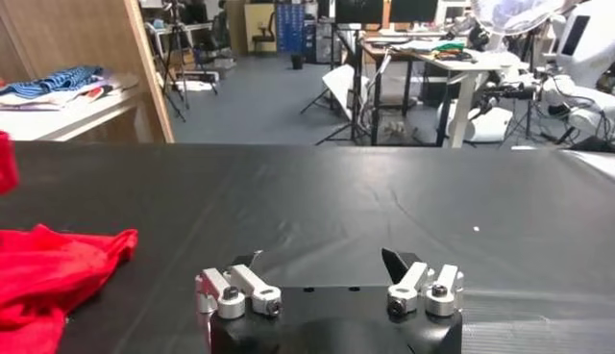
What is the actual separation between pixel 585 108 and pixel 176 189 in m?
1.60

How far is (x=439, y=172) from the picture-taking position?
1.710ft

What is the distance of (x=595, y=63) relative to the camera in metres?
1.40

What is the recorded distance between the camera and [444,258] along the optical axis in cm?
35.3

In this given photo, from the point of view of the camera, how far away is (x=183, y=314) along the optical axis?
29.6 centimetres

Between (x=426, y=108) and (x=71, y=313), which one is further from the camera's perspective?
(x=426, y=108)

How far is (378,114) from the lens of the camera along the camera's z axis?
2.24m

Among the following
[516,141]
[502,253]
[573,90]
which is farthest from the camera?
[516,141]

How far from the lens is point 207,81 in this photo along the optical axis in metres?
4.55

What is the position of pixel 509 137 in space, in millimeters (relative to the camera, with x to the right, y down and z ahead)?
(1725, -391, 2717)

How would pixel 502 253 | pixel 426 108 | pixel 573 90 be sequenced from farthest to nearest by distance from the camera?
1. pixel 426 108
2. pixel 573 90
3. pixel 502 253

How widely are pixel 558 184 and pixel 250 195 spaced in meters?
0.47

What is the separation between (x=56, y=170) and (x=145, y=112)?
740 millimetres

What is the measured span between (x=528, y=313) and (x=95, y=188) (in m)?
0.59

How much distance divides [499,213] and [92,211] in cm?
56.4

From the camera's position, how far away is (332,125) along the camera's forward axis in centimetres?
309.1

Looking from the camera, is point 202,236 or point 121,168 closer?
point 202,236

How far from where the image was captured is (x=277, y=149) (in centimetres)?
61.3

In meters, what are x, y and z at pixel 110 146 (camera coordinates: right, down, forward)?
(-0.414, -0.073, 0.648)

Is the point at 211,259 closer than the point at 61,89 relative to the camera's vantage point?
Yes

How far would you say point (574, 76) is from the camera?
1.47 meters

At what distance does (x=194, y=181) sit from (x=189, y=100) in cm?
379.4

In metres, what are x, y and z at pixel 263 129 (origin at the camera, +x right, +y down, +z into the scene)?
(-0.453, -0.511, 3.064)
